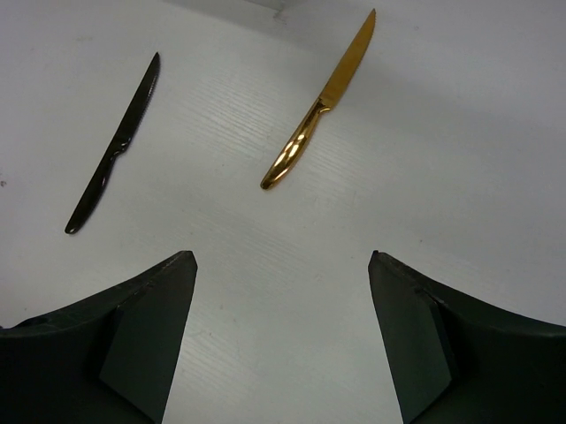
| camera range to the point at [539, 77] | 31.7 centimeters. |
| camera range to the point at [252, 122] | 35.2 centimeters. |
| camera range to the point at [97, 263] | 35.2 centimeters. |
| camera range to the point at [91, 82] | 39.0 centimeters. |
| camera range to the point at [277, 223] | 33.1 centimeters. |
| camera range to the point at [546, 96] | 31.4 centimeters. |
